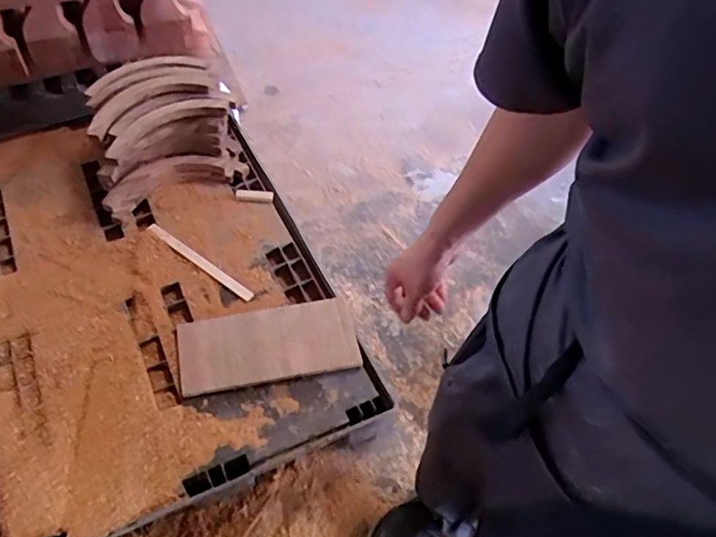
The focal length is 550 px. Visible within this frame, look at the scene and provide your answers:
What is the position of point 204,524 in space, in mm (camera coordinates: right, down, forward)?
(-341, 569, 1177)

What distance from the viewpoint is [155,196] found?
149.2 centimetres

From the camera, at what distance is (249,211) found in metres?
1.496

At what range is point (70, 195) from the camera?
1.472m

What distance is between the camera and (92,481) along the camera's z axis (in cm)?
103.6

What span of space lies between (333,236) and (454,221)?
3.490 ft

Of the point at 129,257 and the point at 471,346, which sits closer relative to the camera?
the point at 471,346

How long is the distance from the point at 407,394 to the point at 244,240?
578 mm

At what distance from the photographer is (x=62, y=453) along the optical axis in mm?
1065

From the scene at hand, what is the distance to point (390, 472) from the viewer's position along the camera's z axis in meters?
1.298

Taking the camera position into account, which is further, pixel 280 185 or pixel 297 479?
pixel 280 185

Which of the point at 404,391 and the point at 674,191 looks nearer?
the point at 674,191

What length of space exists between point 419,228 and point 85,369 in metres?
1.059

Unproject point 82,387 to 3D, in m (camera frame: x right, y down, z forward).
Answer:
(-0.619, 0.268, 1.160)

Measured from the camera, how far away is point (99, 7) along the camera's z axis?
1.557 metres

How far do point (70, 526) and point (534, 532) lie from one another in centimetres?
91.8

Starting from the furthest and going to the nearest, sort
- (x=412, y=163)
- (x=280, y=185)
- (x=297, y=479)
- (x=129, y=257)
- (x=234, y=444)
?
(x=412, y=163) → (x=280, y=185) → (x=129, y=257) → (x=297, y=479) → (x=234, y=444)

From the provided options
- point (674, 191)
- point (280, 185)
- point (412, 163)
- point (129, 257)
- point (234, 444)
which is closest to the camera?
point (674, 191)

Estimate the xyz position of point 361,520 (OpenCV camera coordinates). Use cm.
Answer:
(0.5, 56.5, 123.5)

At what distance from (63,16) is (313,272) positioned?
43.31 inches

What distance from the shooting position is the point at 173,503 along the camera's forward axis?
1060mm

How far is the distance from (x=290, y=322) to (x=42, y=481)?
2.018 feet

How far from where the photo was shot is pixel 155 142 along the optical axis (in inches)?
57.37
